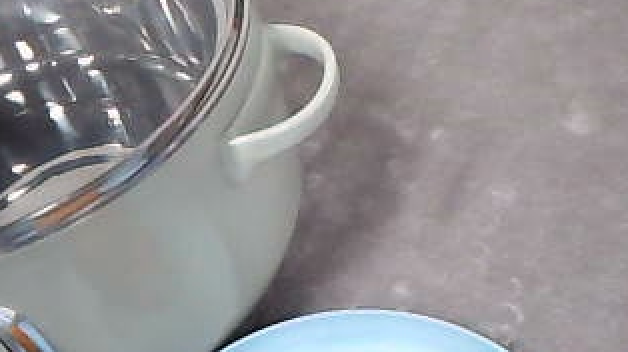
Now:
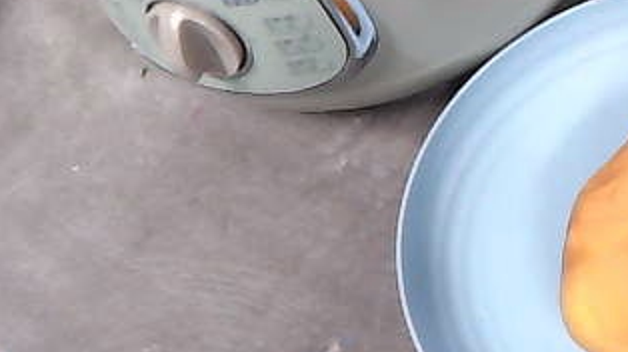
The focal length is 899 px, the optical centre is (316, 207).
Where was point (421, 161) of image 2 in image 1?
out of view
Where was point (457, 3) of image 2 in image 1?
[139, 339]
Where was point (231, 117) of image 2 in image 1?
out of view
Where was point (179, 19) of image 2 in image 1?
out of view
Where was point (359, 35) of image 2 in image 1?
out of view
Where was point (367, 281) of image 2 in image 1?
out of view
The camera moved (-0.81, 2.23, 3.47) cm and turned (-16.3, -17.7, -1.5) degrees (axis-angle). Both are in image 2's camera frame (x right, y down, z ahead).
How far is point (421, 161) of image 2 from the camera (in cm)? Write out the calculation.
Same point in image 1: out of view, so can't triangulate
Depth ≈ 34.5 cm
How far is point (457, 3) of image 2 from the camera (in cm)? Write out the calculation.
Same point in image 1: (139, 339)
Lens distortion: small
With the camera's turn undone = (139, 339) rotated by (16.3, 17.7, 1.5) degrees = (421, 78)
Disparity in y = 78 − 3 = 75 px
Pixels from centre = 78 − 207 = -129 px
Depth = (focal length × move down − pixels from centre × move ahead) ÷ disparity = (899 × 2.23 − (-129) × 3.47) ÷ 75 = (2004.77 − (-447.63)) ÷ 75 = 2452.4 ÷ 75 = 32.7 cm
